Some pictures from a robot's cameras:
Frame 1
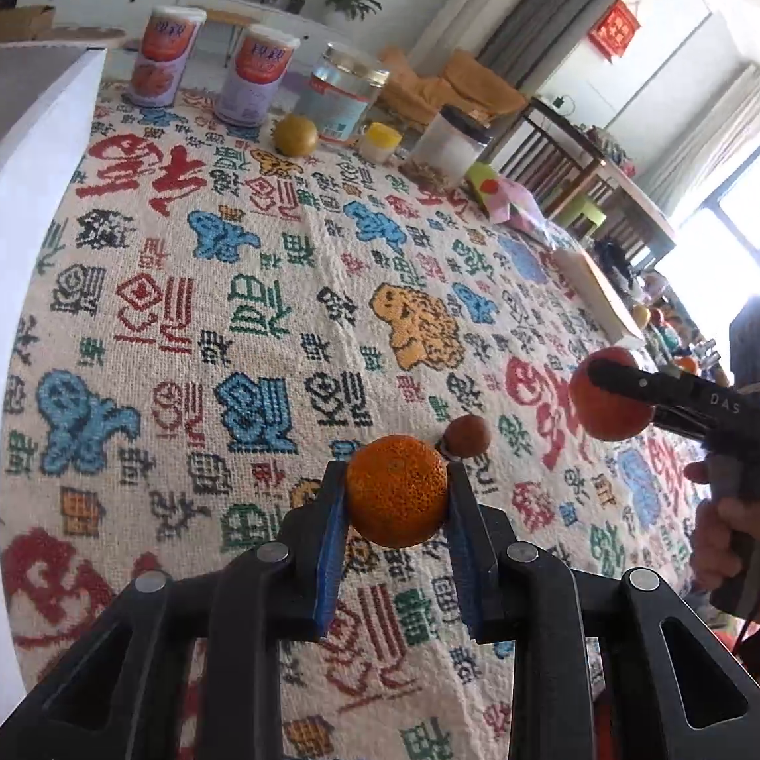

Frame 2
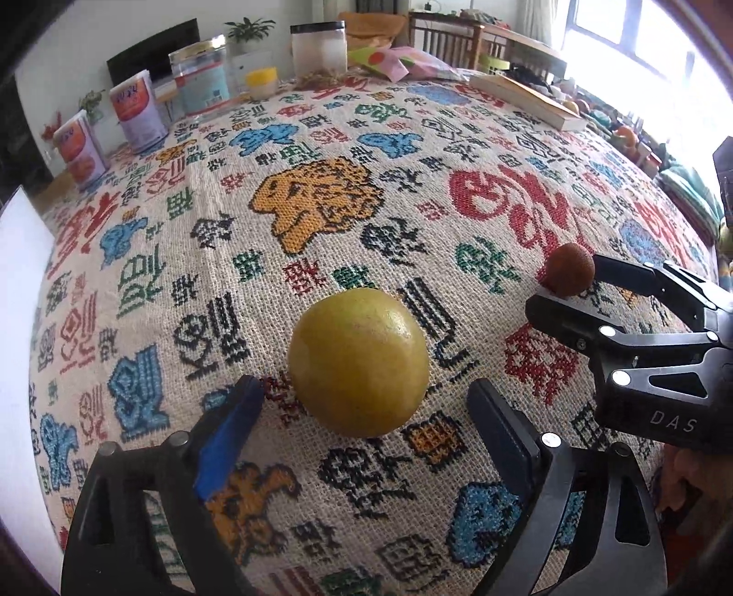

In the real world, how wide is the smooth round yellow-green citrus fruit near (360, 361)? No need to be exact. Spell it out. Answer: five centimetres
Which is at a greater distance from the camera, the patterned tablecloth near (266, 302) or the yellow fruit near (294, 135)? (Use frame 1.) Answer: the yellow fruit
